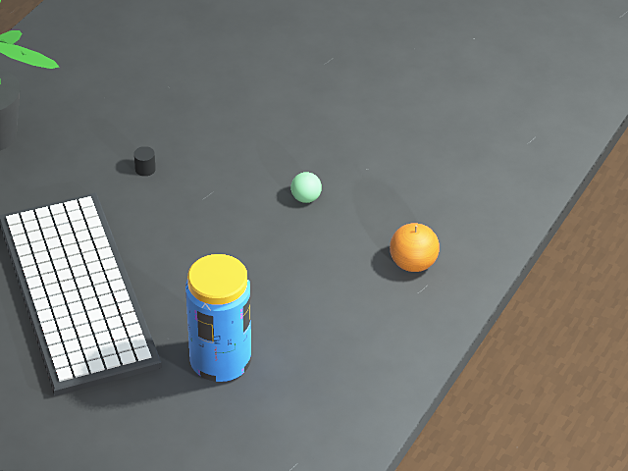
What distance is there between the cylinder at column 144, row 161 and the jar at column 219, row 317 in m? Format: JSON
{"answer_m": 0.38}

Give the depth of the spot at column 524, row 226 relative to the camera. Report lengths in m. Format: JSON
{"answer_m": 2.16}

how far away is the ball at column 306, row 187 from the camera in this shot
Report lengths in m. Format: JSON
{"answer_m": 2.15}

Estimate the distance between the camera and the jar at column 219, row 317. Report lengths in m. Format: JSON
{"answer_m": 1.88}

what depth is the cylinder at column 144, row 161 at
Report lengths in m. Format: JSON
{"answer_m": 2.19}

How far away from the viewer does the spot at column 408, row 227 sit in m? Format: JSON
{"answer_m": 2.08}

depth from camera for the spot at column 52, row 249
Report lengths in m. Format: JSON
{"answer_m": 2.09}

depth of the spot at column 414, row 249
Report lengths in m. Format: JSON
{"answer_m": 2.06}

